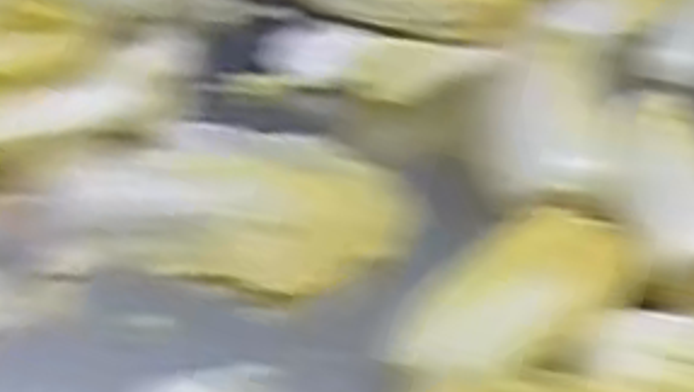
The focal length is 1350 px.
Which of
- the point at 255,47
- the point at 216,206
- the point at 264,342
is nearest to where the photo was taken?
the point at 264,342

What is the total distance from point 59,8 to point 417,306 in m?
0.252

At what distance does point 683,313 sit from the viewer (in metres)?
0.562

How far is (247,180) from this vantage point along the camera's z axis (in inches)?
25.45

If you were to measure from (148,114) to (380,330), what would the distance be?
0.182 m

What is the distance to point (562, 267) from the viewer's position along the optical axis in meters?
0.580

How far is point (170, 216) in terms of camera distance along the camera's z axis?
2.069 feet

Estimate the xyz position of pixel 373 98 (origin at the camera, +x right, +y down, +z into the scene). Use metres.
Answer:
(0.014, -0.050, 0.687)

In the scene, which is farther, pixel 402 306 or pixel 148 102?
pixel 148 102

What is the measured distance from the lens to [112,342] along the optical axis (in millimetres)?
570

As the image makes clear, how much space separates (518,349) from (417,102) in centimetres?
17.5

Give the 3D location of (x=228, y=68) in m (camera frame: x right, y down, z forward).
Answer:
(-0.062, -0.067, 0.711)

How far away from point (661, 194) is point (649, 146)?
0.122ft

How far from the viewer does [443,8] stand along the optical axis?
2.426 ft

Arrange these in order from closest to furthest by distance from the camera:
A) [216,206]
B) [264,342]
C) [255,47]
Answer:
1. [264,342]
2. [216,206]
3. [255,47]

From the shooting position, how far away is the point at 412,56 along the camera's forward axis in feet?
2.331

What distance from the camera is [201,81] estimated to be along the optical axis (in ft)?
2.296

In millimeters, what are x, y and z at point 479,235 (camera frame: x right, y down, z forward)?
(60, 18, 605)

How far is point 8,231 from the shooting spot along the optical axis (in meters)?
0.620

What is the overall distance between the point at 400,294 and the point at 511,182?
8.5 cm

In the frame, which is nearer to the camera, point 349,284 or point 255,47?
point 349,284

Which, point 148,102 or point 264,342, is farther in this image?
point 148,102

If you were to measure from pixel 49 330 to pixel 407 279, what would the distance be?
15.1 centimetres
